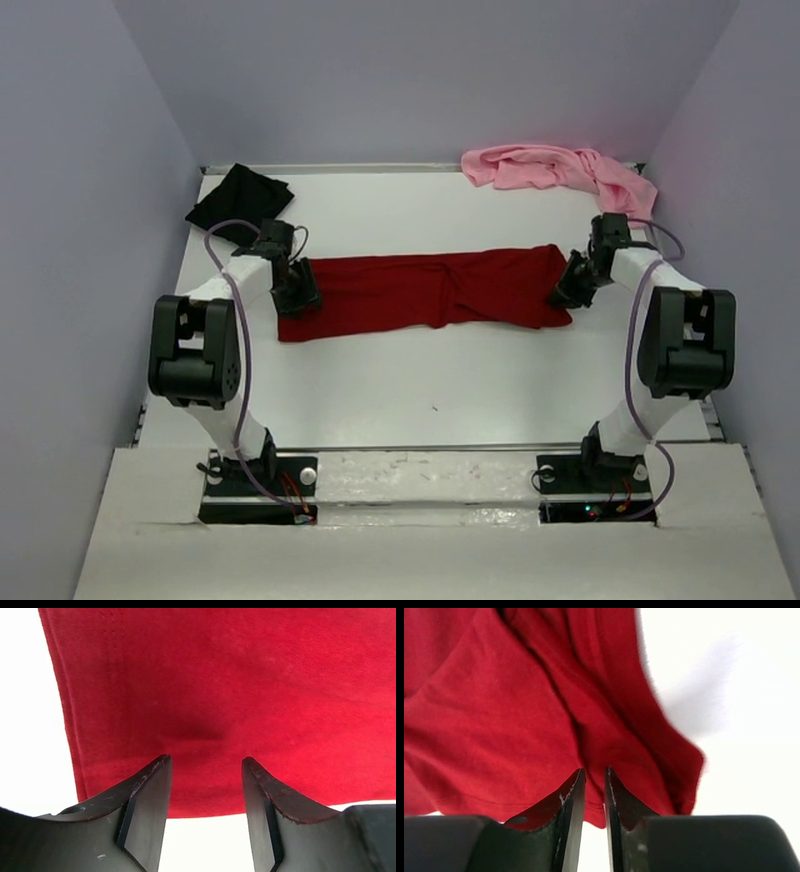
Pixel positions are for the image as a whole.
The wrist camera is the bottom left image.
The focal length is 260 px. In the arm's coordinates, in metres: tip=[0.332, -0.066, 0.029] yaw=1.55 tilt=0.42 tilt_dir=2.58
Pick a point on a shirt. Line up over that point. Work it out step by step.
Shirt: pixel (236, 666)
Spot straight below the gripper: (203, 746)
Error right in the image: about 0.018 m
Error up in the image: about 0.050 m
Image right, in the arm's axes = (cos(yaw), sin(yaw)) = (cos(1.55), sin(1.55)) = (0.021, 1.000)
Image up, in the arm's axes = (-sin(yaw), cos(yaw)) = (-1.000, 0.021)
Move = error right * image right + error up * image up = 0.018 * (0.021, 1.000) + 0.050 * (-1.000, 0.021) = (-0.050, 0.019) m
Goal = tip + move = (0.332, -0.066) + (-0.050, 0.019) = (0.282, -0.047) m
Length of the move = sqrt((-0.050)^2 + 0.019^2) = 0.053 m
Lined up before moving (within 0.02 m)? 0.053 >= 0.02, so no
